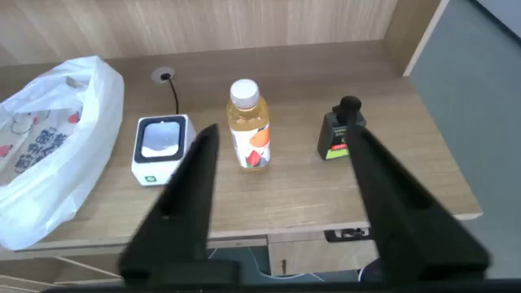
I'm curious how wide the bottle @ (247,108) is. Answer in inches.

Close to 2.3 inches.

